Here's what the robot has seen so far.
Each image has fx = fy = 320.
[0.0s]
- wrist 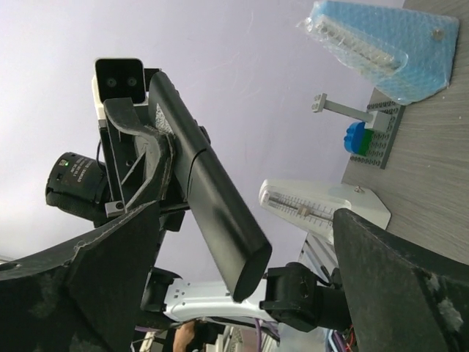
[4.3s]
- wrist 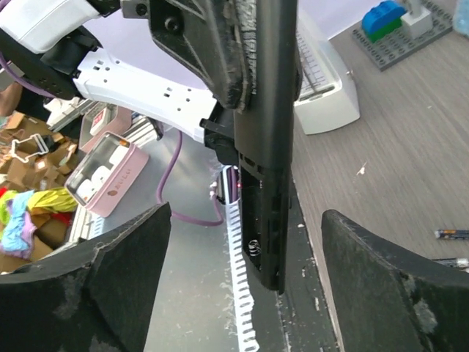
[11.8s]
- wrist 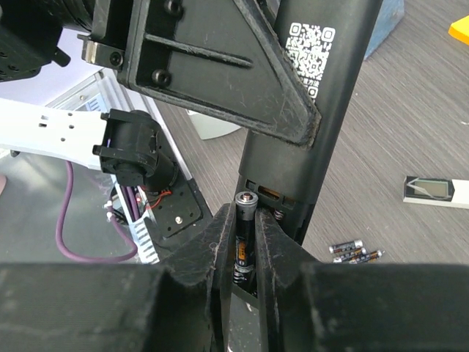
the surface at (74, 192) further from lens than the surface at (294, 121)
yes
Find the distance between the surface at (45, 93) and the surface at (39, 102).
1 inch
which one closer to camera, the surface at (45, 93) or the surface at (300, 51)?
the surface at (300, 51)
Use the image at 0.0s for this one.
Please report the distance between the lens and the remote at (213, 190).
6 inches
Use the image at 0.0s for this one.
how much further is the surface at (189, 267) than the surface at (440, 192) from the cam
17 inches
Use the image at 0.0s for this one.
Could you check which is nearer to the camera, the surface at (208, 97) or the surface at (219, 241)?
the surface at (219, 241)
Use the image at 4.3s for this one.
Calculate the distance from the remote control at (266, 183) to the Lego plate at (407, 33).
20 inches
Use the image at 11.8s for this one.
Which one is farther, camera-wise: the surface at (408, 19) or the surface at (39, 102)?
the surface at (39, 102)
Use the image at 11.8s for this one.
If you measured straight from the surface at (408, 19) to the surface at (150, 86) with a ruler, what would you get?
21 inches
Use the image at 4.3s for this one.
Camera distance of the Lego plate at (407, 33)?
19 inches
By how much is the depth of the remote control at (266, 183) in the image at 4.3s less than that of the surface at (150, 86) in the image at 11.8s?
1 inch
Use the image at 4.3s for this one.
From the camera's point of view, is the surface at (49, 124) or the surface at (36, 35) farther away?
the surface at (49, 124)
